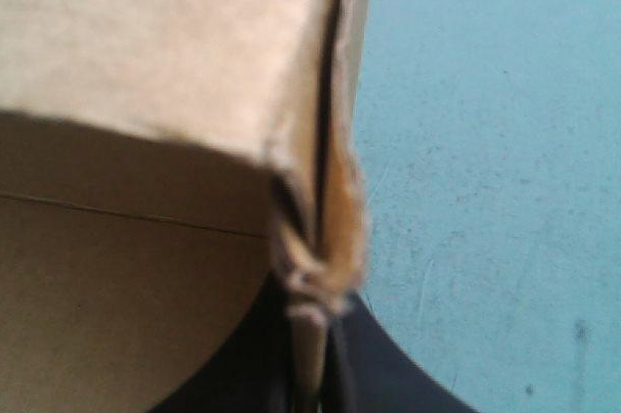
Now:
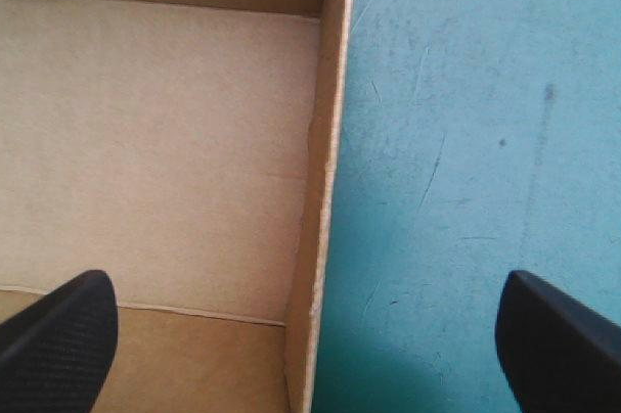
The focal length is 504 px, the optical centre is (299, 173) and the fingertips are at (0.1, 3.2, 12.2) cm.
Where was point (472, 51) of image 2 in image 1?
[484, 271]
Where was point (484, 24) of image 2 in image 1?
[496, 241]
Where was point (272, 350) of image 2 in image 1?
out of view
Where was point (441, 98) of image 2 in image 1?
[450, 324]
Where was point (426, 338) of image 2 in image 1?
out of view
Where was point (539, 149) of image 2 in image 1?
[577, 403]
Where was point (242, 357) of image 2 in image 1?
out of view
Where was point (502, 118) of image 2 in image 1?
[526, 356]
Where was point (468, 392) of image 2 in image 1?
out of view
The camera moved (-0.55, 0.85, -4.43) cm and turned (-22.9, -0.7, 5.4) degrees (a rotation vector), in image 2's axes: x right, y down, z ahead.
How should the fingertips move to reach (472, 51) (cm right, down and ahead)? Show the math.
Match in image 1: (484, 271)
Lens distortion: small
With the camera's turn undone = (484, 271) rotated by (22.9, 0.7, -5.4) degrees = (492, 48)
Shift in x = 492 - 472 = 20 px
Pixels from centre = 492 - 299 = 193 px
Depth = (focal length × move right - pixels from centre × move ahead) / shift = (504 × (-0.55) - 193 × (-4.43)) / 20 = (-277.2 - (-854.99)) / 20 = 577.79 / 20 = 28.9 cm
Right of the camera ≈ 9.8 cm
Down from the camera ≈ -6.9 cm
Offset = (right, down, depth) - fingertips = (9.8, -6.9, 28.9) - (0.1, 3.2, 12.2) = (9.7, -10.1, 16.7) cm
Between the fingers? no
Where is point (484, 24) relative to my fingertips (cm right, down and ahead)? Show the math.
Match in image 1: (496, 241)
Lens distortion: small
With the camera's turn undone = (496, 241) rotated by (22.9, 0.7, -5.4) degrees = (506, 16)
Shift in x = 506 - 484 = 22 px
Pixels from centre = 506 - 299 = 207 px
Depth = (focal length × move right - pixels from centre × move ahead) / shift = (504 × (-0.55) - 207 × (-4.43)) / 22 = (-277.2 - (-917.01)) / 22 = 639.81 / 22 = 29.1 cm
Right of the camera ≈ 10.5 cm
Down from the camera ≈ -8.6 cm
Offset = (right, down, depth) - fingertips = (10.5, -8.6, 29.1) - (0.1, 3.2, 12.2) = (10.4, -11.8, 16.9) cm
Between the fingers? no
